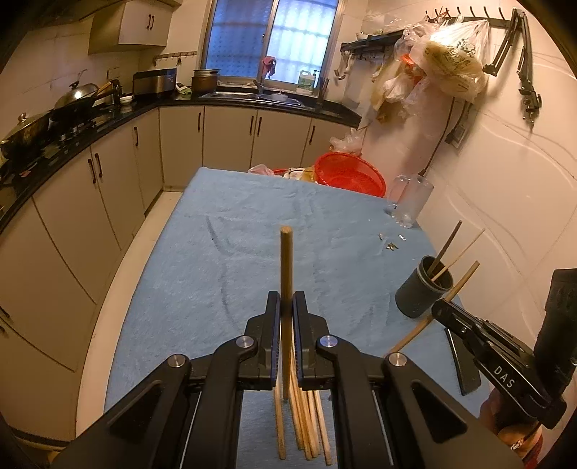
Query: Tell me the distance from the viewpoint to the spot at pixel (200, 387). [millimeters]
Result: 62
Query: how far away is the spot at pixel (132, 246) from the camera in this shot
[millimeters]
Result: 1180
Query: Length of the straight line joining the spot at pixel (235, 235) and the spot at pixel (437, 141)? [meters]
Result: 0.777
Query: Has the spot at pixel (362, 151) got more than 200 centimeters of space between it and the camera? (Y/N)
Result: N.
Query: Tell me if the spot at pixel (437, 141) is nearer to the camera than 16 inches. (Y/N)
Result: N.
